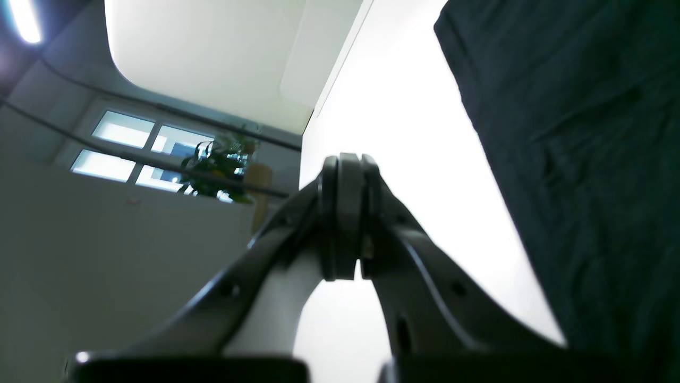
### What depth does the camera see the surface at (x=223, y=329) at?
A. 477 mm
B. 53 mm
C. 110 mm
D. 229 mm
B. 53 mm

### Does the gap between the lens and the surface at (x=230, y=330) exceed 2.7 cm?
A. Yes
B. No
A. Yes

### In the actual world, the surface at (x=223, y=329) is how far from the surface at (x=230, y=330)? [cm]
0.1 cm.

